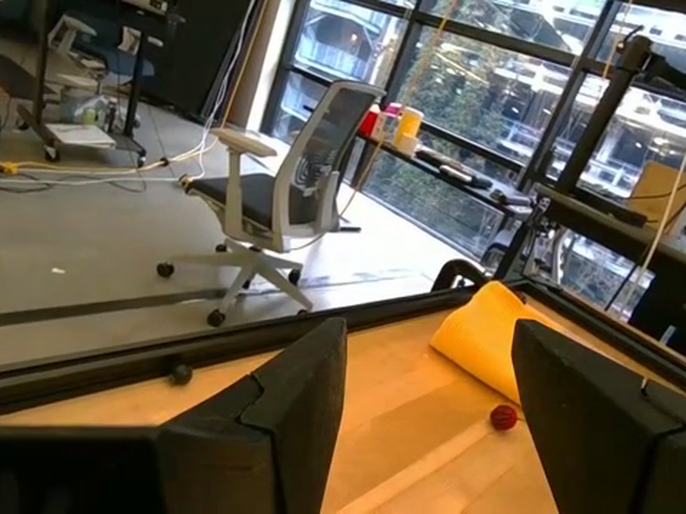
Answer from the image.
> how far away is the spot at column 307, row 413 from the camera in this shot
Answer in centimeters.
7.2
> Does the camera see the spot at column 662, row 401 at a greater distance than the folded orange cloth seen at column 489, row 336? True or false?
false
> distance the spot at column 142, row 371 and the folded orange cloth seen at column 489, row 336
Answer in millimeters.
330
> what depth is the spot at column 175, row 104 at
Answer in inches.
157.2
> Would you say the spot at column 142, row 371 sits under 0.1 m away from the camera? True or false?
false
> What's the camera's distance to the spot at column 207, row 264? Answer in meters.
2.244
